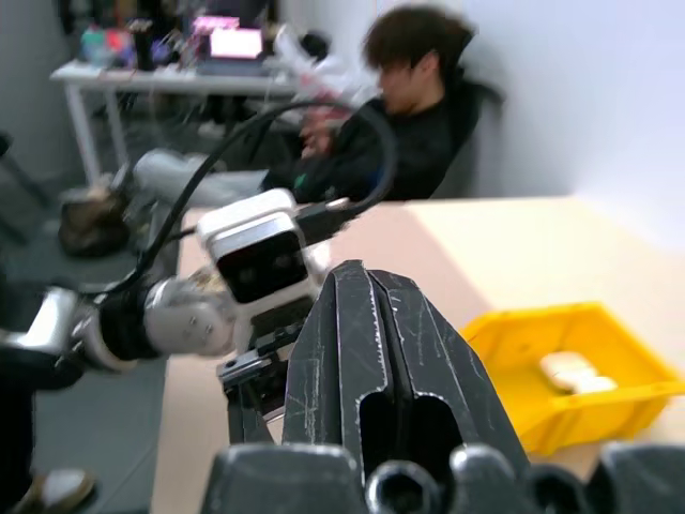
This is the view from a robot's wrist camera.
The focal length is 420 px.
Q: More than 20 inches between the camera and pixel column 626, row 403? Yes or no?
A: No.
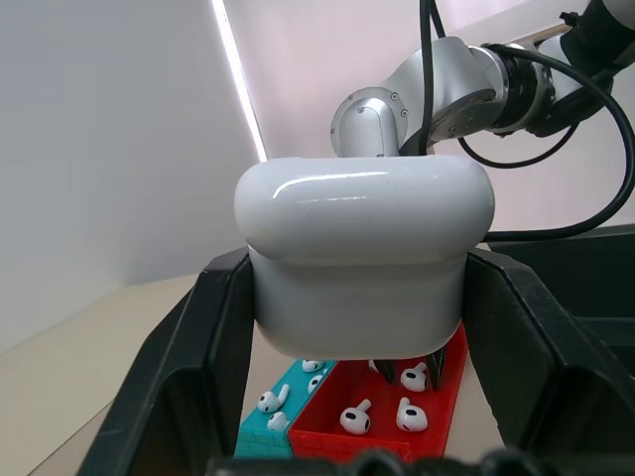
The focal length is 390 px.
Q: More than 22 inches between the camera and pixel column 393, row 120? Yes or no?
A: No.
